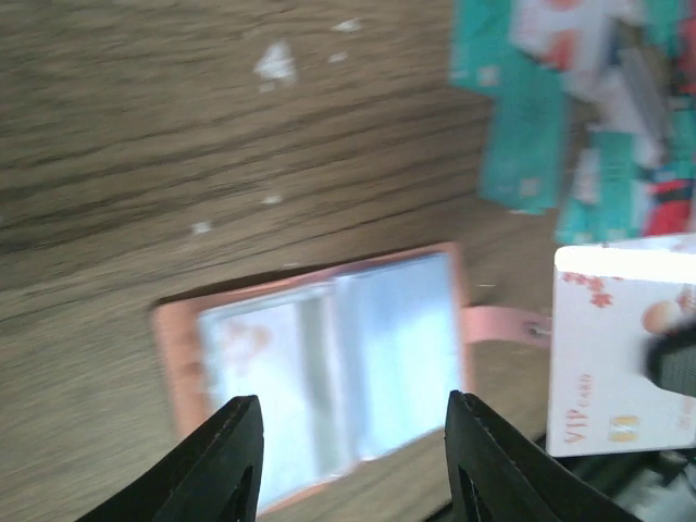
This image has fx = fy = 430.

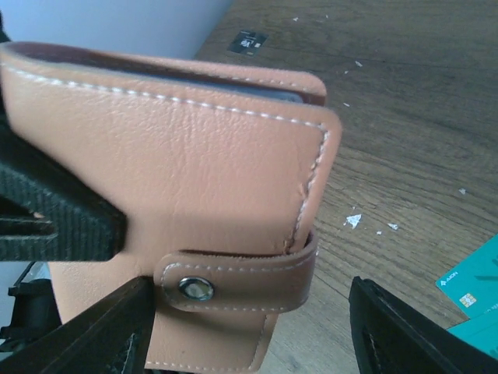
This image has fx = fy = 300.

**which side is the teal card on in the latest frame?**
right

